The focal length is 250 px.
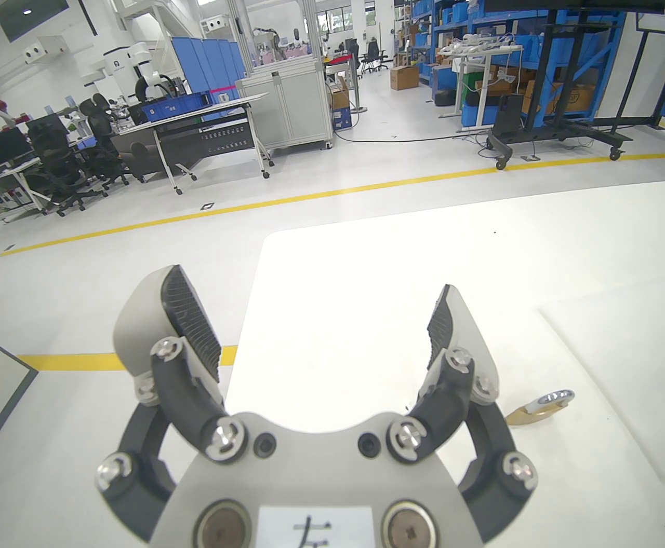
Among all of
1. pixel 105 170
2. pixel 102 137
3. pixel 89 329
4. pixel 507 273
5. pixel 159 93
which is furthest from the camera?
pixel 105 170

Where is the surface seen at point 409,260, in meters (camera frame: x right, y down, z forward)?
(0.138, -0.023, 0.400)

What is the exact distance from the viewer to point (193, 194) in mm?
2702

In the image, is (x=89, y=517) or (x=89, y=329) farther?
(x=89, y=329)

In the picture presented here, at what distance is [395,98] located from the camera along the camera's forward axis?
399.7 cm

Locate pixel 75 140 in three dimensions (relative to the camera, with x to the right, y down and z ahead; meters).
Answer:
(-3.750, -2.029, 3.436)

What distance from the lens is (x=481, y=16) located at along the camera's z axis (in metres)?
2.52

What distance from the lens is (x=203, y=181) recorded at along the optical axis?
2.93 metres

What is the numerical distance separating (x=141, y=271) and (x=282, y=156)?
6.691 ft

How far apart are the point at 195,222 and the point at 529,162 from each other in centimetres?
290.5

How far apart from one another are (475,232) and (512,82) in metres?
2.96

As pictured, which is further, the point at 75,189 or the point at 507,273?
the point at 75,189

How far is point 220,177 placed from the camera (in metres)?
2.92

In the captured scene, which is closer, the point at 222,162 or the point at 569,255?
the point at 569,255

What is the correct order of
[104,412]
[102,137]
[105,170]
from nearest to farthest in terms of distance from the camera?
1. [104,412]
2. [102,137]
3. [105,170]

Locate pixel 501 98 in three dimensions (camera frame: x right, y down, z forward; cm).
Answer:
(141.6, -140.4, 185.5)

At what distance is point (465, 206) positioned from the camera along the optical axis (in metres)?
0.47

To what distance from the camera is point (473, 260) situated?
377 mm

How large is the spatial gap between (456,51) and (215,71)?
4834 millimetres

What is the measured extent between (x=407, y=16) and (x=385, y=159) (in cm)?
491.2

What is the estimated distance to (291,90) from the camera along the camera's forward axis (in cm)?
254.3

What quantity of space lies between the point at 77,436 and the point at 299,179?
236.9cm

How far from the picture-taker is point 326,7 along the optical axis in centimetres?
496.3
